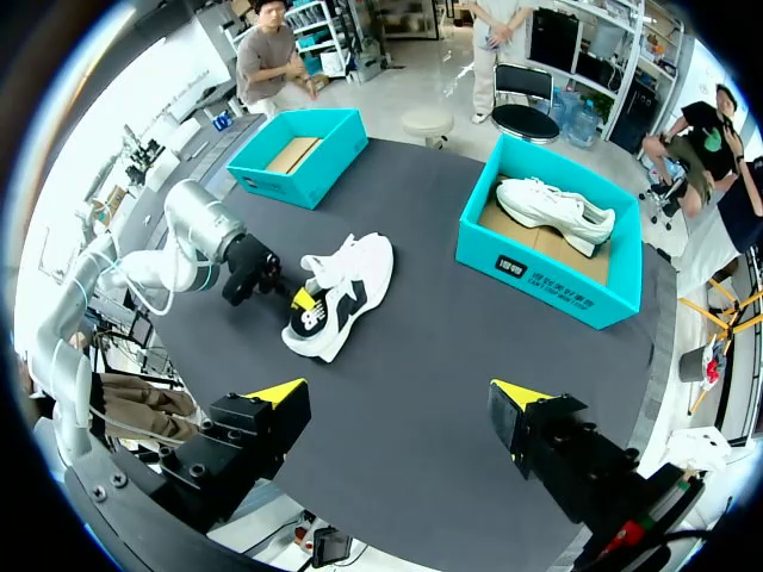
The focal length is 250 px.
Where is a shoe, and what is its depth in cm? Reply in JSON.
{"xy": [339, 287], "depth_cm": 43.8}
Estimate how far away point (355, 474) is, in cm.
40.2
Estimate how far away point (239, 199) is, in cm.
72.5
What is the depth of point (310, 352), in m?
0.42
